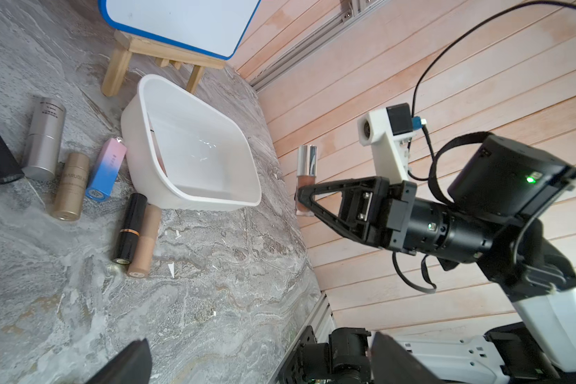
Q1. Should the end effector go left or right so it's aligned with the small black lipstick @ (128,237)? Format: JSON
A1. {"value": "left"}

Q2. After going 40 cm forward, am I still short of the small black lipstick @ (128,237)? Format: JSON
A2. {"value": false}

